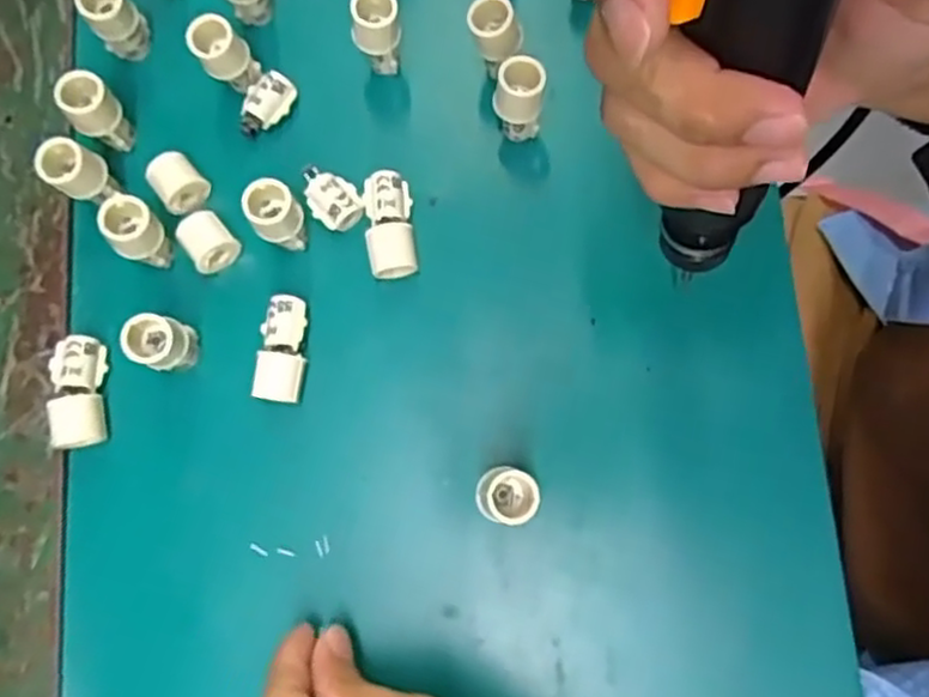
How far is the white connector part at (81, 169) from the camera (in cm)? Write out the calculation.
Endpoints: (37, 148), (112, 193)
Actual size ≈ 3.6 cm
Size in pixels = √((112 - 37)² + (193 - 148)²) = 87 px
Focal length ≈ 810 px
Depth = focal length · actual size / size in pixels = 810 · 3.6 / 87 = 33.5 cm
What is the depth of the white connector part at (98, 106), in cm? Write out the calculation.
Endpoints: (63, 73), (127, 151)
Actual size ≈ 4.2 cm
Size in pixels = √((127 - 63)² + (151 - 73)²) = 101 px
Depth = focal length · actual size / size in pixels = 810 · 4.2 / 101 = 33.7 cm
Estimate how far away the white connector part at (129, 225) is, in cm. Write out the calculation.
Endpoints: (107, 197), (167, 267)
Actual size ≈ 3.8 cm
Size in pixels = √((167 - 107)² + (267 - 197)²) = 92 px
Depth = focal length · actual size / size in pixels = 810 · 3.8 / 92 = 33.5 cm
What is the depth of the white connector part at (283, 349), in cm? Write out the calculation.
Endpoints: (291, 294), (274, 403)
Actual size ≈ 4.5 cm
Size in pixels = √((291 - 274)² + (403 - 294)²) = 110 px
Depth = focal length · actual size / size in pixels = 810 · 4.5 / 110 = 33.1 cm
